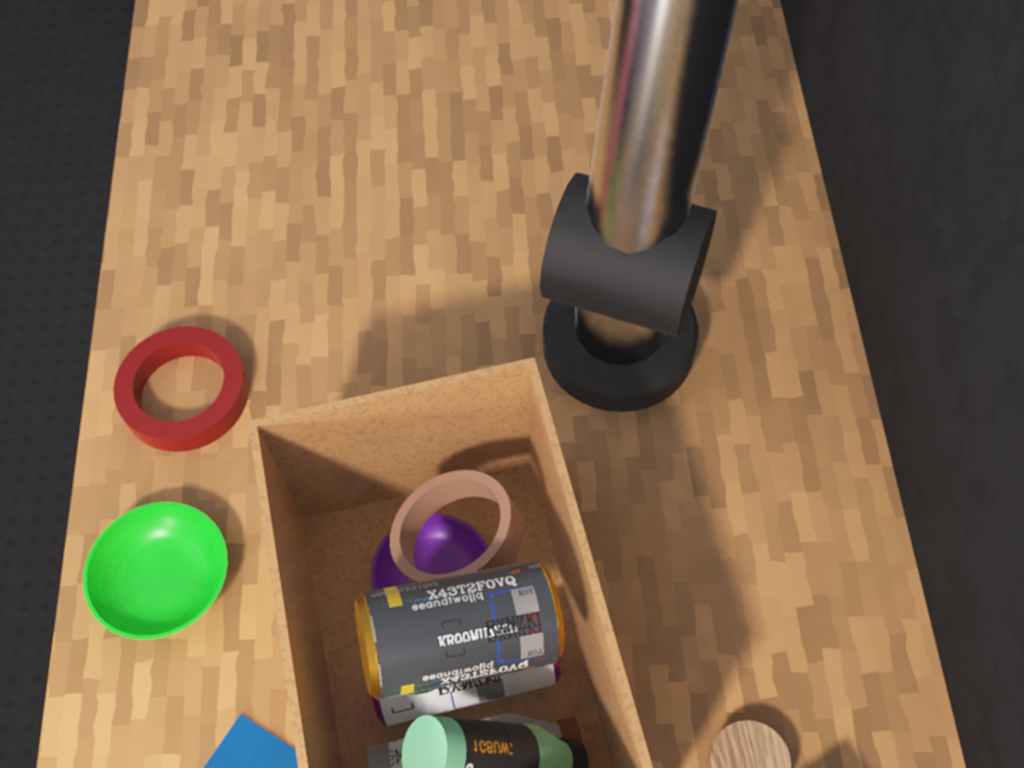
distance from camera to the bowl at pixel (155, 570) ... 911mm.
camera depth of the spot at (480, 583) ... 721mm.
how much farther the spot at (760, 146) is than the spot at (281, 485) ... 260mm.
camera range to the can at pixel (458, 629) ... 701mm.
nearest to cam (the spot at (382, 726)|the spot at (997, 284)) ... The spot at (997, 284).
range the can at pixel (458, 629) to the bowl at pixel (155, 570) ... 325mm.
farther item, the spot at (242, 433) vs the spot at (477, 119) ... The spot at (477, 119).
